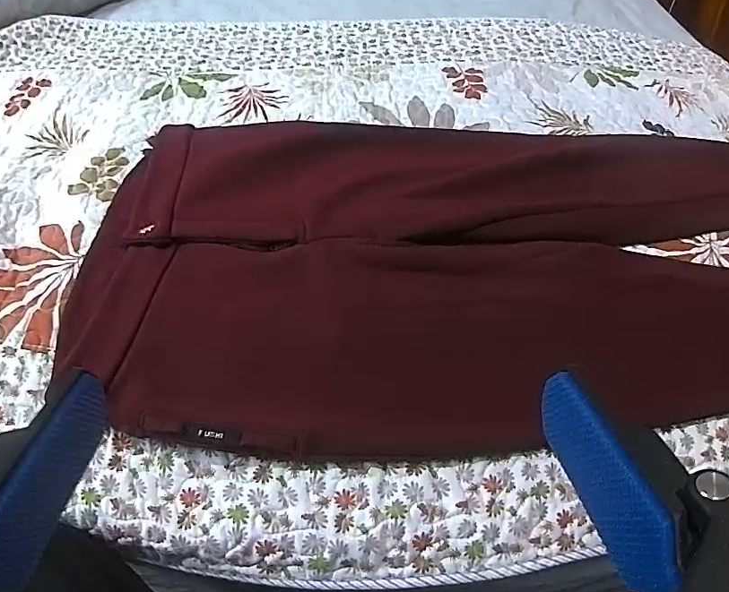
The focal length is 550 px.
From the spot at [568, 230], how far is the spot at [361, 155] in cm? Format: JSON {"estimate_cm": 21}
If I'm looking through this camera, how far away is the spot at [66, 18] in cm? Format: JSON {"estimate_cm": 73}
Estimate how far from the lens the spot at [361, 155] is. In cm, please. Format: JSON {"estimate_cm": 53}
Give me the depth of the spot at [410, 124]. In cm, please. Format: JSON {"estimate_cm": 61}
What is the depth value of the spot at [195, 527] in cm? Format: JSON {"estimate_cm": 33}
